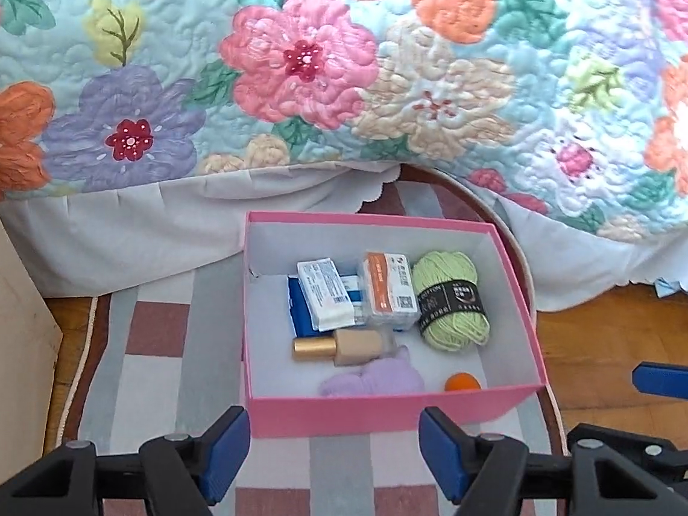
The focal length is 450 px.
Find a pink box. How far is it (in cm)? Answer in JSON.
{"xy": [283, 400], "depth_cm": 34.2}
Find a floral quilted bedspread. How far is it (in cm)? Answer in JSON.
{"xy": [615, 87], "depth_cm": 30.7}
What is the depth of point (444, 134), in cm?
41.6
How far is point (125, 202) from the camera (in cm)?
42.1
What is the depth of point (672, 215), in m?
0.40
